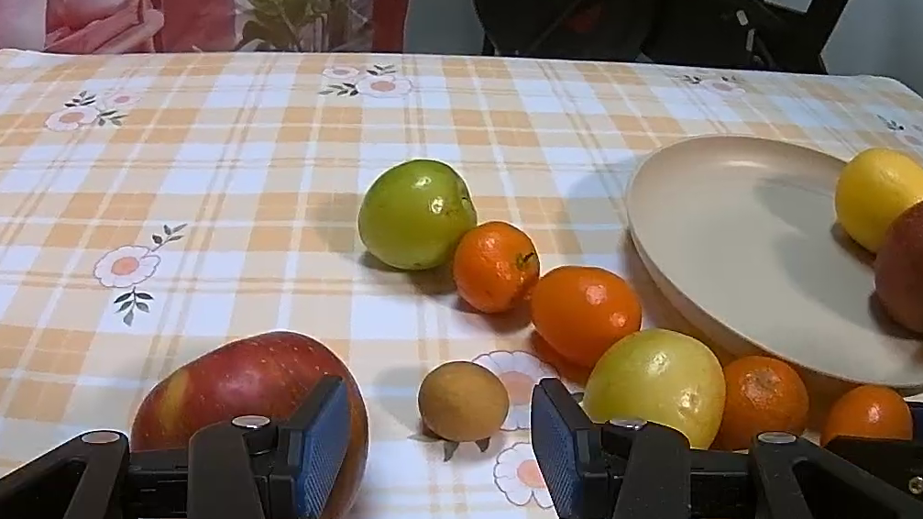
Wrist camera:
Width-wise, the green round fruit seen at (417,211) comes in at 1.6 inches.
The depth at the yellow lemon seen at (881,182) is 11.4 inches.
Measured from the camera, the round cream-coloured plate seen at (733,227) is 12.7 inches away.
As the crow flies, the green round fruit seen at (417,211) to the yellow lemon seen at (881,182) is 9.1 inches.
